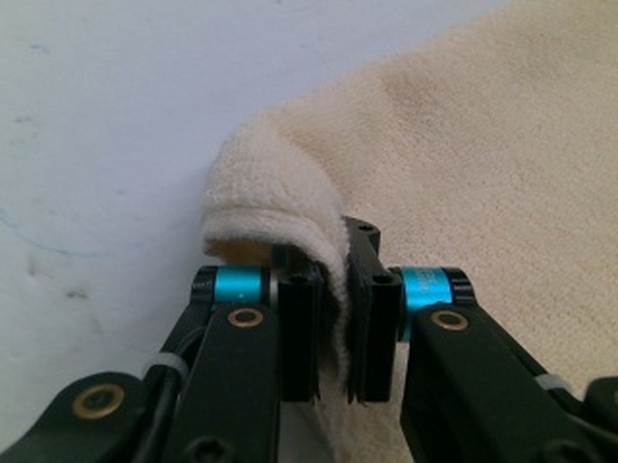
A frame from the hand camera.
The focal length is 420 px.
distance camera point [109, 193]
Roughly is fine.
0.12 meters

Find the depth of point [76, 301]. Roughly is fine.
0.10 meters

How much distance separates the camera from point [354, 429]? Roughly is fine.
0.08 meters

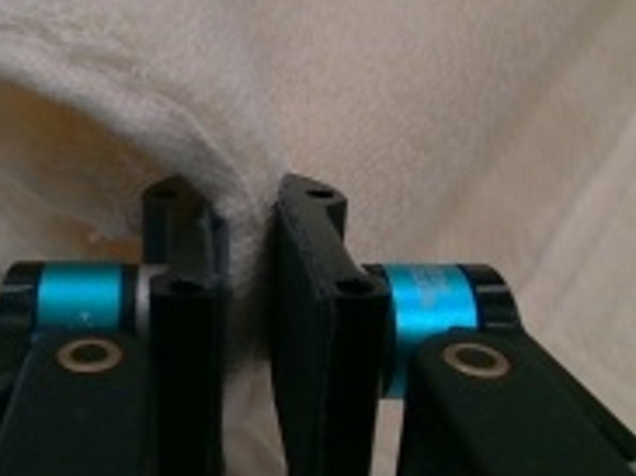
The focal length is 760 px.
distance camera point [585, 373]
Roughly is fine.
0.17 meters

Find the depth of point [627, 234]. Roughly is fine.
0.19 meters

How much distance separates the camera from point [12, 203]? Roughly is fine.
0.13 meters

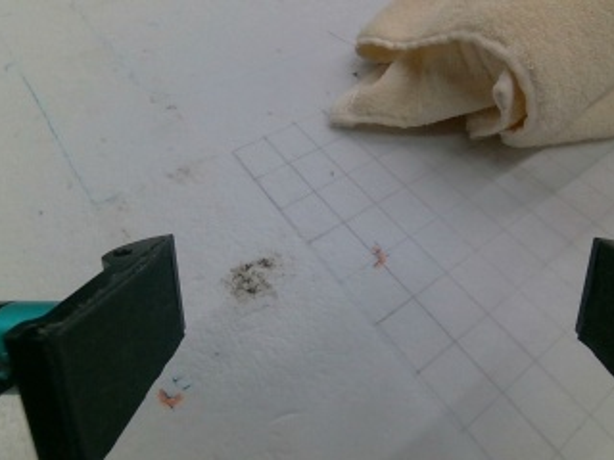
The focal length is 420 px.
distance camera point [442, 336]
Roughly is fine.
0.16 meters

Find the depth of point [497, 129]. Roughly is fine.
0.19 meters

How much distance separates the camera from point [306, 102]? Roughly is fine.
0.25 meters

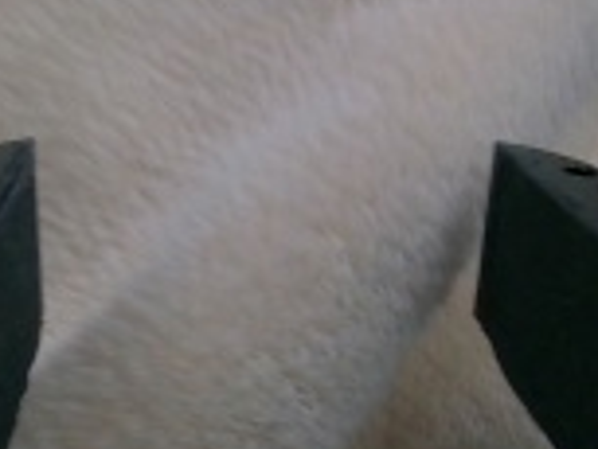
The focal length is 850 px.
distance camera point [103, 384]
Roughly is fine.
0.13 meters

Find the depth of point [80, 435]. Roughly is fine.
0.12 meters

How much distance separates the camera from point [564, 294]? Roughly is fine.
0.09 meters

